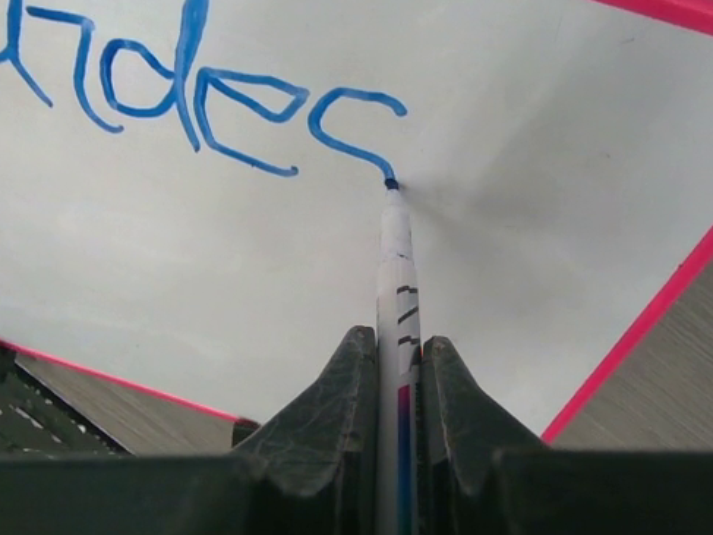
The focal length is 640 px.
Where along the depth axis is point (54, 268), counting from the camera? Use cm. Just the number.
29.0

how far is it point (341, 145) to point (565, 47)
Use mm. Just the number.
70

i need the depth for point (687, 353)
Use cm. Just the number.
35.2

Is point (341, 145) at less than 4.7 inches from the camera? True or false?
false

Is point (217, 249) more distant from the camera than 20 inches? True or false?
false

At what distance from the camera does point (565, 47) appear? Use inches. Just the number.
5.2

